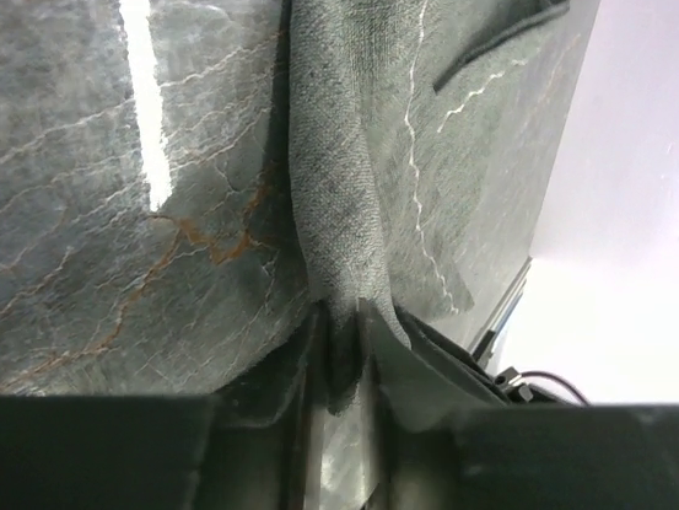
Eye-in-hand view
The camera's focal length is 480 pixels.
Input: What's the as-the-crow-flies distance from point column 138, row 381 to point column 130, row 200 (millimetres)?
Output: 54
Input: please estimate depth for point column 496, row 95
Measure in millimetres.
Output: 307
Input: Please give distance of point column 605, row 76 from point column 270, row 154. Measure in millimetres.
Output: 639
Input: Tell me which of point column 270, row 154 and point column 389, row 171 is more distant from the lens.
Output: point column 389, row 171
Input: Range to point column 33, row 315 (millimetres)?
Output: 104
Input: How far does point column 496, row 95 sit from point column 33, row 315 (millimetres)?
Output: 287
